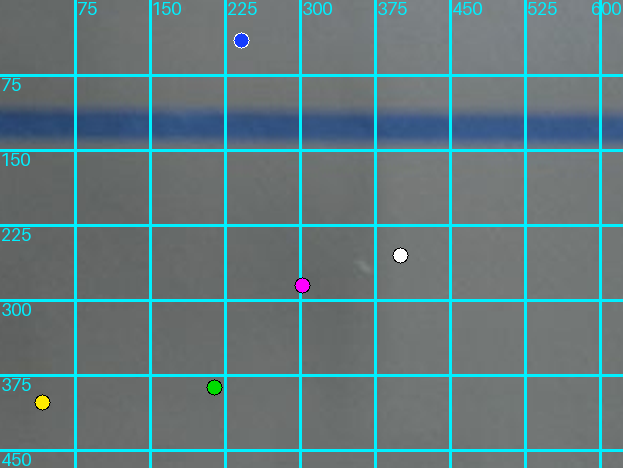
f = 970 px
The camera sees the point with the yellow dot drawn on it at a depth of 12.1 inches.
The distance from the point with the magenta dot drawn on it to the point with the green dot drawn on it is 1.7 inches.
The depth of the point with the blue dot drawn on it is 12.7 inches.
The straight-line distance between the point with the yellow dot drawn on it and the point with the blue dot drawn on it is 5.2 inches.
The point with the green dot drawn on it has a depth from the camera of 12.1 inches.
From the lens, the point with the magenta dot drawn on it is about 12.3 inches away.
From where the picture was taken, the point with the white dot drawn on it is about 12.3 inches away.
